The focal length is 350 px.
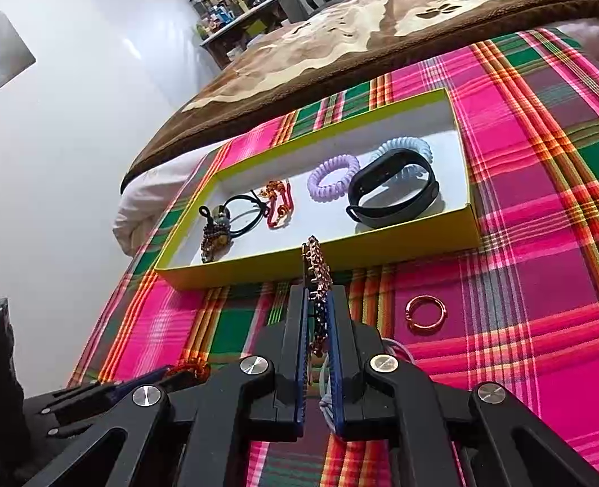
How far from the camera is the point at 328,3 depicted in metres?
1.91

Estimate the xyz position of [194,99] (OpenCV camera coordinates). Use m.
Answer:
(-0.352, -0.465, 1.037)

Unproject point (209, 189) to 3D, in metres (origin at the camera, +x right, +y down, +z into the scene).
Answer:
(-0.105, -0.062, 0.391)

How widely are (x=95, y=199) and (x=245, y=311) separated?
1526mm

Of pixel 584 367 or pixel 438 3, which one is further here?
pixel 438 3

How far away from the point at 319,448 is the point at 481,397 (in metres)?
0.12

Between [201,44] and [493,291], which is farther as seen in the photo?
[201,44]

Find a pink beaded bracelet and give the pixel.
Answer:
(316, 267)

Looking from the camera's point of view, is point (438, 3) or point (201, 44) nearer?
point (438, 3)

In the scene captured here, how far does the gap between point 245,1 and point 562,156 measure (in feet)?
9.10

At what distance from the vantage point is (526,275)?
0.502ft

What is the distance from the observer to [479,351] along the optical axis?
0.14 metres

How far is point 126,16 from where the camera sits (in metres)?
1.64

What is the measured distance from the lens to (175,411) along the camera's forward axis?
7.0 cm

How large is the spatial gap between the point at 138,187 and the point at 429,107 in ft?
2.45

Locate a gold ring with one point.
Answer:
[424,312]

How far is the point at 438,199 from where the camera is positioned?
0.728 ft

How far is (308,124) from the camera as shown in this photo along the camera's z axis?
1.409ft

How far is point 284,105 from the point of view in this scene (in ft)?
2.02
